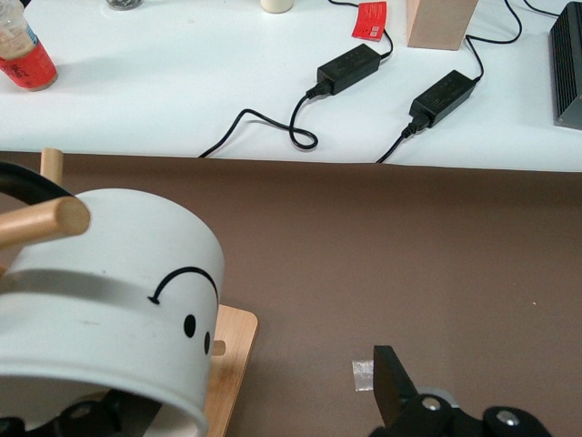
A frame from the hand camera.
What's the range from the camera to the cup at (x=108, y=300)?
Approx. 11.8 centimeters.
In terms of distance from the camera, does pixel (x=313, y=177) exceed pixel (x=85, y=341)? Write 1 for yes and 0 for no.
1
Which object has the greater depth, pixel (x=153, y=277) or pixel (x=536, y=67)?
Pixel (x=536, y=67).
So how far is the cup at (x=108, y=300) from pixel (x=45, y=286)?
Approx. 2.1 centimeters.
Using depth, how far is pixel (x=85, y=341) from pixel (x=313, y=177)?
Approx. 41.3 centimeters.
How far is pixel (x=354, y=210) from me, looking through this camera?
Approx. 47.1 centimeters.
Measure how far pixel (x=354, y=210) and pixel (x=34, y=238) are from each other.
Approx. 41.1 centimeters.
